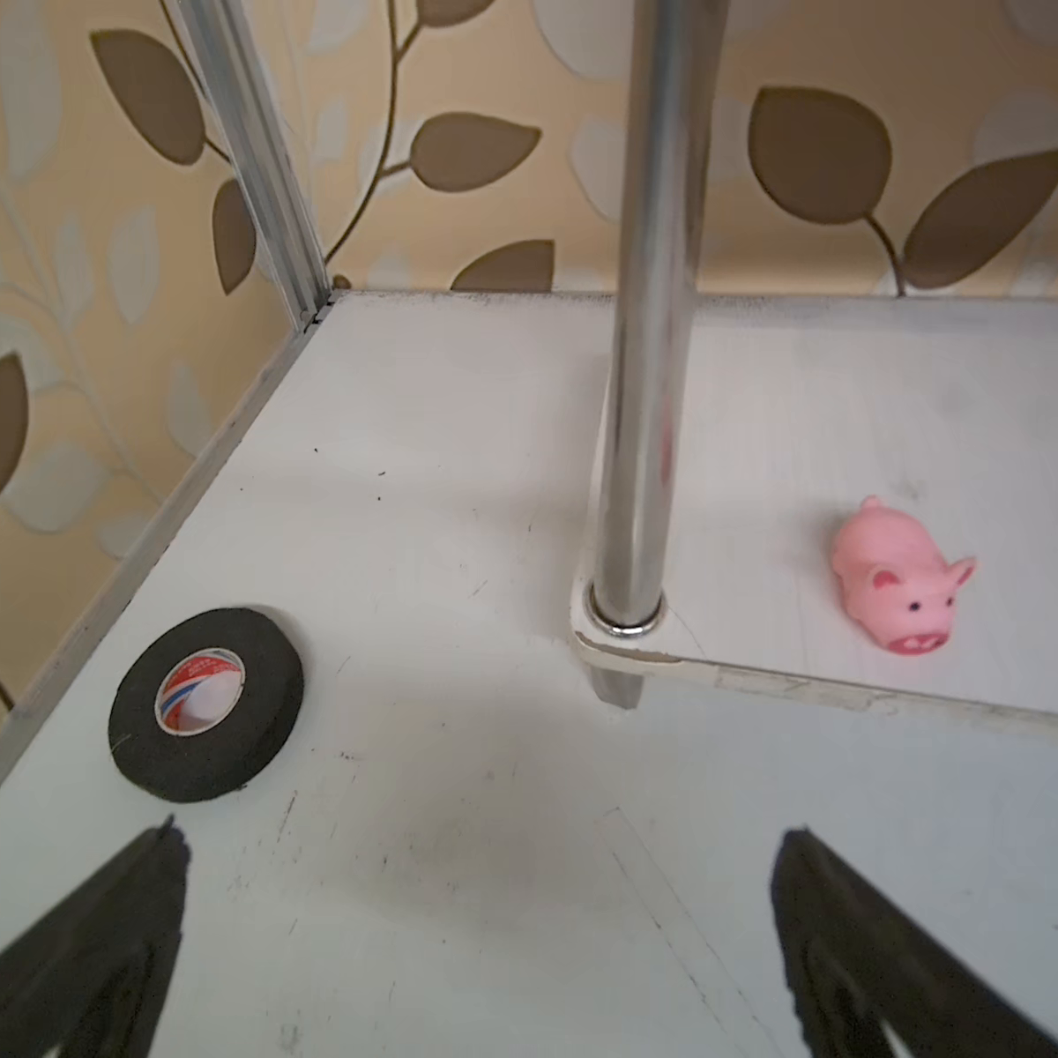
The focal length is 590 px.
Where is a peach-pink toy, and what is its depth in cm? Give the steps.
Pixel: (900, 585)
Edges: (864, 627), (928, 534)
Apparent span = √((928 − 864)² + (627 − 534)²) = 113 px
Real span ≈ 3.6 cm
Distance from the camera = focal length × real span / apparent span = 590 × 3.6 / 113 = 18.8 cm
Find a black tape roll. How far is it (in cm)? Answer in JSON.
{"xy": [189, 751], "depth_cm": 26.5}
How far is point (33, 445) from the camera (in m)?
0.356
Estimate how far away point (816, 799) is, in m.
0.236
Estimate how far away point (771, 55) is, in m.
0.378
